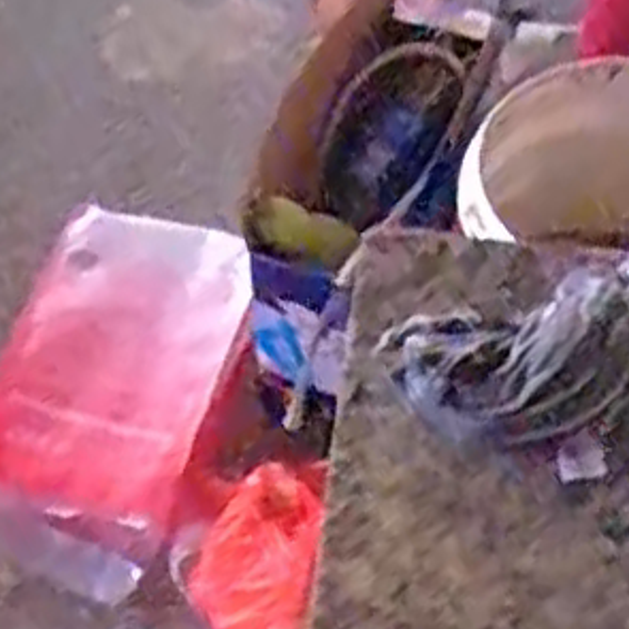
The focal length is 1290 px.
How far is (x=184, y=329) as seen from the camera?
1456mm

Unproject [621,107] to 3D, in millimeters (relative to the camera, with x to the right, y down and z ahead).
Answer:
(277, -187, 1204)

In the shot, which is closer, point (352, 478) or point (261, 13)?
point (352, 478)

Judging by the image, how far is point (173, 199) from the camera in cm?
210.1

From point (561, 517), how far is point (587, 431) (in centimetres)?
4.0

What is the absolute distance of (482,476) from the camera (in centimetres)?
55.0

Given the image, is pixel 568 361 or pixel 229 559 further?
pixel 229 559

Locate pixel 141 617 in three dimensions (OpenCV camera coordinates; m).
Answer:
(-0.173, 0.304, 1.275)

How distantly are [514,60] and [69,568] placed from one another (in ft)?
2.743

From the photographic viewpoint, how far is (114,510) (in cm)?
133.8

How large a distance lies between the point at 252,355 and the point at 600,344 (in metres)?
0.846

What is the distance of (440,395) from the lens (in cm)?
54.8

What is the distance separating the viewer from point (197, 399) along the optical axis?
1.439 meters

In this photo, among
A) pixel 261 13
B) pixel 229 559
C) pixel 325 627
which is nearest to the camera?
pixel 325 627

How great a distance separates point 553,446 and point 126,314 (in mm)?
970

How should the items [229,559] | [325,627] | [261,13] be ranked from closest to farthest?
[325,627] → [229,559] → [261,13]

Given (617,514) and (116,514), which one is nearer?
(617,514)

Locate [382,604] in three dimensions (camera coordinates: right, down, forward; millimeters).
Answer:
(28, 118, 523)

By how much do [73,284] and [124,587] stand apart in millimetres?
381

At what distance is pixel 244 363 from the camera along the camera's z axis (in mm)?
1372

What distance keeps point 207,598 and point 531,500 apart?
2.451ft

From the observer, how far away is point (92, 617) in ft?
4.220

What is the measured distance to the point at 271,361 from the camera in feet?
4.456
